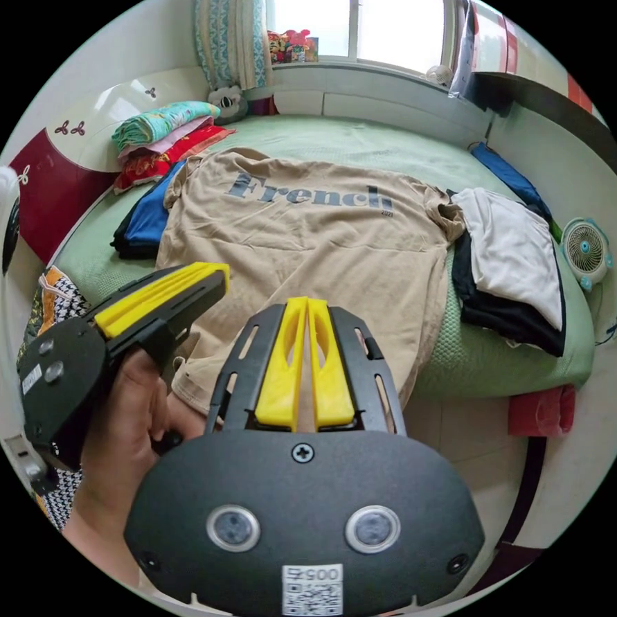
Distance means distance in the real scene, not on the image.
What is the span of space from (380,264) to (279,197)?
30.4cm

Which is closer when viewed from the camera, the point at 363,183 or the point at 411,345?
the point at 411,345

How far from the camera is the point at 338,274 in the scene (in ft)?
1.059

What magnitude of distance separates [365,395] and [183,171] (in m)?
0.596

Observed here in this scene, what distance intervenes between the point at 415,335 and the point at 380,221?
10.60 inches

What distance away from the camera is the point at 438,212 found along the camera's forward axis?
1.183ft

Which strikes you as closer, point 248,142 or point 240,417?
point 240,417

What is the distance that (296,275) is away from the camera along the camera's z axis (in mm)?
318

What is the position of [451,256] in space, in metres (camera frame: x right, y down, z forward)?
(0.300, -0.108, 0.335)

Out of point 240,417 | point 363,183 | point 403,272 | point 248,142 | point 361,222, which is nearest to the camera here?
point 240,417

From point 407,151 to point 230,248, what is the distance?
3.180 ft

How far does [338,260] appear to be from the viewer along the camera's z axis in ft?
1.109

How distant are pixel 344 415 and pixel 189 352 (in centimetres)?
33.8

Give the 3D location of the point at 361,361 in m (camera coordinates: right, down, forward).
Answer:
(0.022, 0.022, 0.077)

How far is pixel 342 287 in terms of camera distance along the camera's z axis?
1.019 ft

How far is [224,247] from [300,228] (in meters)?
0.161

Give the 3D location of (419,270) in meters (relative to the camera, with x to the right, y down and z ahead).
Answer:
(0.203, -0.069, 0.318)

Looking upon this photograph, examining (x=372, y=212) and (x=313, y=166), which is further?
(x=313, y=166)

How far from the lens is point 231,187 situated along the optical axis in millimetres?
411

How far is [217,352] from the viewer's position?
30.6cm

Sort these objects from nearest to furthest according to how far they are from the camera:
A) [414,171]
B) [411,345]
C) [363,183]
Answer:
[411,345]
[363,183]
[414,171]

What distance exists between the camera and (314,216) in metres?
0.394

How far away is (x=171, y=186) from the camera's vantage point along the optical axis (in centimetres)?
35.6
